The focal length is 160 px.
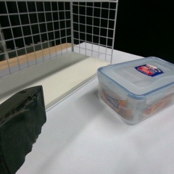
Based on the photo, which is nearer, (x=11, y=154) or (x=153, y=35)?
(x=11, y=154)

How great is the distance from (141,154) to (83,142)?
9.0 centimetres

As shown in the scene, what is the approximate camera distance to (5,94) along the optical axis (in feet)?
1.087

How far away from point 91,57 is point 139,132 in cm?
32.0

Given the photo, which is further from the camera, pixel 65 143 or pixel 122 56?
pixel 122 56

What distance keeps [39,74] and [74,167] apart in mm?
258

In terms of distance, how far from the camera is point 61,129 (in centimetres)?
27.0

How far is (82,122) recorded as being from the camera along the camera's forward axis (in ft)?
0.931

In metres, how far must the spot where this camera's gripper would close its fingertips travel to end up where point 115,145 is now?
0.155

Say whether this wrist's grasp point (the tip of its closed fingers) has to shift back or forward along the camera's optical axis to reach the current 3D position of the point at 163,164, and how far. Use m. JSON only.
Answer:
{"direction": "forward", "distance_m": 0.099}

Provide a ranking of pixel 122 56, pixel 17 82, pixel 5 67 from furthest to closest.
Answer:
1. pixel 122 56
2. pixel 5 67
3. pixel 17 82

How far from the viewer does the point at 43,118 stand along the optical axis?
0.090 meters

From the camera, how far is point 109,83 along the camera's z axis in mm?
289

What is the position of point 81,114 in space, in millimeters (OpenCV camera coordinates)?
(-9, 53, 302)

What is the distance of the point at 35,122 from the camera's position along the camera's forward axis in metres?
0.081

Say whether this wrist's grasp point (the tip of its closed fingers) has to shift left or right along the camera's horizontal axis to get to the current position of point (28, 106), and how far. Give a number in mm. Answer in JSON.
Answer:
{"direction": "left", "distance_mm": 51}

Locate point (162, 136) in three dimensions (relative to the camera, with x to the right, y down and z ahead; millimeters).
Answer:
(127, 85, 253)

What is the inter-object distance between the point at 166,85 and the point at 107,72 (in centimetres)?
11.2

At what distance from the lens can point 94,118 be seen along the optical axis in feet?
0.964

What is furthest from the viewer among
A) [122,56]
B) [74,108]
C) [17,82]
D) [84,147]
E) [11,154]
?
[122,56]

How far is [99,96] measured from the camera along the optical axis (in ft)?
1.130

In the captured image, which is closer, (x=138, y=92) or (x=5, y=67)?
(x=138, y=92)

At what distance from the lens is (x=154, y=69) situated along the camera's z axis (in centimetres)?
32.2

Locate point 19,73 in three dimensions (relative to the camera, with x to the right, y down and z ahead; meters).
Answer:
(-0.162, -0.033, 0.408)

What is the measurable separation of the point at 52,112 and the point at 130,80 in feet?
0.521

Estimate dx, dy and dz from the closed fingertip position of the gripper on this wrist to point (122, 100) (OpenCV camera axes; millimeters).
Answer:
(38, 16, 157)

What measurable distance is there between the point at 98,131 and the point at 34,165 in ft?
0.344
